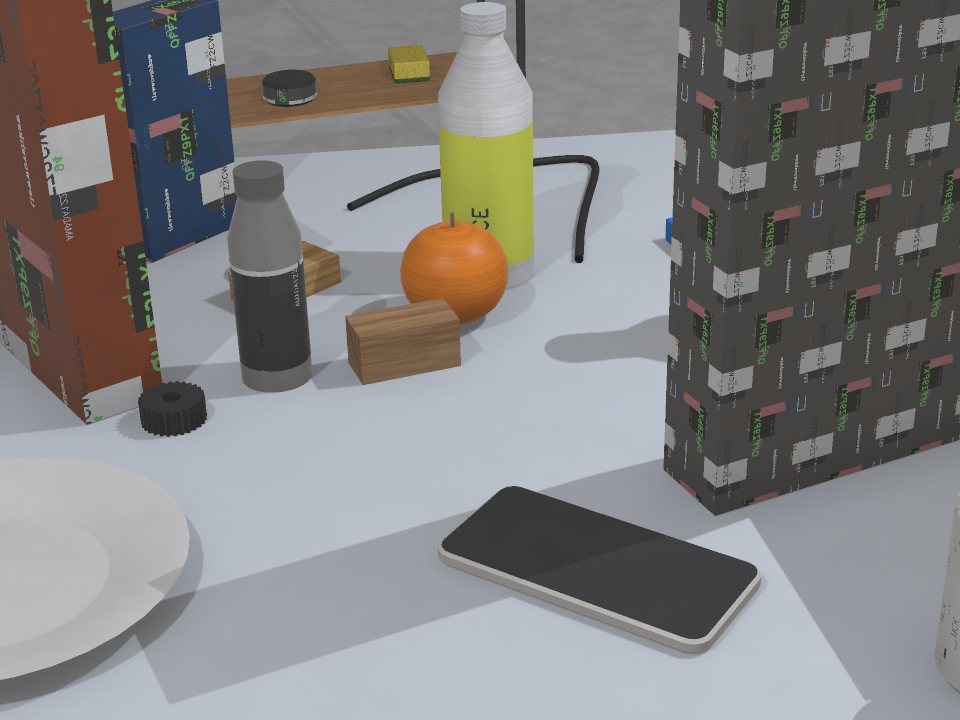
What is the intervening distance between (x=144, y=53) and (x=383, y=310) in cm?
26.4

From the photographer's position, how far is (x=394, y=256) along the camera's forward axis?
1.19 meters

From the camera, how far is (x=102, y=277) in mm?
956

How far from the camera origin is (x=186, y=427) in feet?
3.20

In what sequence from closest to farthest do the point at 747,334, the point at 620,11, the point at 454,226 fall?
the point at 747,334 → the point at 454,226 → the point at 620,11

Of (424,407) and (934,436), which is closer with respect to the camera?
(934,436)

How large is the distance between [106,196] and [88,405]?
131 millimetres

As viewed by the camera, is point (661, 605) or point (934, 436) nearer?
point (661, 605)

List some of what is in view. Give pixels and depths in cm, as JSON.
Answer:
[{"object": "gear", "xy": [172, 408], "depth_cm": 97.1}]

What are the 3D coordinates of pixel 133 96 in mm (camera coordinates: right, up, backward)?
(-241, 183, -1132)

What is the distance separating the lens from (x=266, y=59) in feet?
11.65

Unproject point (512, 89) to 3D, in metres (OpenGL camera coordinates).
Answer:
(0.021, 0.179, -1.078)

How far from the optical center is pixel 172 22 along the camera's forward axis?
113.9 cm

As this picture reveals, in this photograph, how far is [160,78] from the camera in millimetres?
1146

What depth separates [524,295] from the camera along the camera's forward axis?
1.13 metres

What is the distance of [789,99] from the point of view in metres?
0.79

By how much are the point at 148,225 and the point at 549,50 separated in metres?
2.48

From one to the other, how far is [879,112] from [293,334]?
38.3 cm
